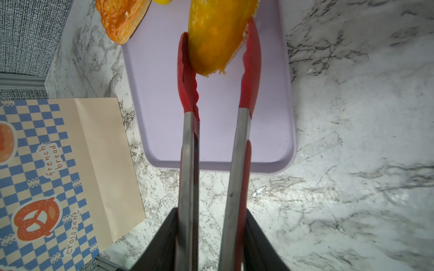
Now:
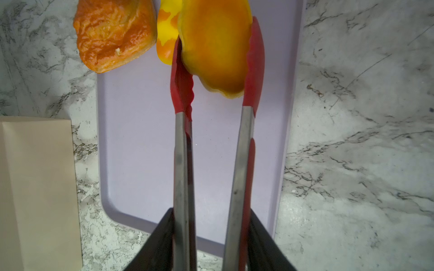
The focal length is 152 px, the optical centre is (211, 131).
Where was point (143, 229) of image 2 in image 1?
[177, 167]
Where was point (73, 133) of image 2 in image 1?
[120, 108]
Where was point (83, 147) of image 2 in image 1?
[128, 116]
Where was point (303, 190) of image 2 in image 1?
[320, 64]
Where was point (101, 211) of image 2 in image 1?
[148, 165]
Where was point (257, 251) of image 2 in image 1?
on the gripper
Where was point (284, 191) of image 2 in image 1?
[297, 75]
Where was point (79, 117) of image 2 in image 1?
[121, 93]
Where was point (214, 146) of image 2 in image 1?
hidden
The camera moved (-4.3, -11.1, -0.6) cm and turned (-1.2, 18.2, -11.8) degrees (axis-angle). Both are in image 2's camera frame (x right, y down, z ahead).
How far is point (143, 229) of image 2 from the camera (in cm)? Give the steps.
Match in image 1: (177, 167)
Lens distortion: small, but non-square pixels can throw off triangulation
Depth by eye ≈ 23.7 cm
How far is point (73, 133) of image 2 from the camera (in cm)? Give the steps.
Match in image 1: (120, 108)
Lens distortion: small
Without the rotation = (120, 108) rotated by (1.2, -18.2, 11.8) degrees = (45, 68)
Disparity in y = 68 − 133 = -65 px
Pixels from centre = 68 − 131 = -63 px
Depth = (focal length × move down − pixels from centre × move ahead) ÷ disparity = (152 × (-11.1) − (-63) × (-0.6)) ÷ (-65) = (-1687.2 − 37.8) ÷ (-65) = -1725 ÷ (-65) = 26.5 cm
